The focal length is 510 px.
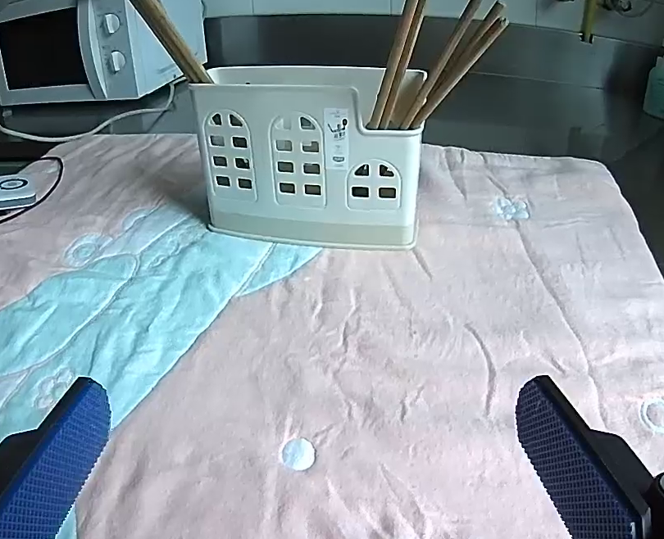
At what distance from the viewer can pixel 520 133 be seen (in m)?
0.720

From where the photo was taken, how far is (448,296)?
383 mm

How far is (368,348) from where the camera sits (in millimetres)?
339

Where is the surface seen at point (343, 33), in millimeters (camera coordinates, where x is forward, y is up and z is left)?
(1066, 539, -29)

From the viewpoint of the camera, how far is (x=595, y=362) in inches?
12.35

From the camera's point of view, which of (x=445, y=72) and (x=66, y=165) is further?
(x=66, y=165)

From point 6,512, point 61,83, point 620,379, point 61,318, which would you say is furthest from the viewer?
point 61,83

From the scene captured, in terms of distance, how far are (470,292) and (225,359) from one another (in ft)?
0.629

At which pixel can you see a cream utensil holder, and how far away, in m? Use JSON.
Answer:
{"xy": [311, 175], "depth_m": 0.409}

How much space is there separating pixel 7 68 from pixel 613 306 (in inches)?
47.56

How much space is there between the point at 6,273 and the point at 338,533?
0.387m

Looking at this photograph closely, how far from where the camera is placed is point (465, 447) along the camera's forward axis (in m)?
0.269

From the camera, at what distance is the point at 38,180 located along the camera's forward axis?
0.582 metres

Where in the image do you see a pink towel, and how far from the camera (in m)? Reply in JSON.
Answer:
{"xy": [393, 355], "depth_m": 0.332}

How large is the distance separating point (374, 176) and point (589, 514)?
35.2cm

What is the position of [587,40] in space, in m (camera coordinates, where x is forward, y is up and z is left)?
(0.939, 0.500, -0.578)

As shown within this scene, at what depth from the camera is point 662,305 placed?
0.359m

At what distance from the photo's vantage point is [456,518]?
234 mm

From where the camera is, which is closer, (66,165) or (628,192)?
(628,192)
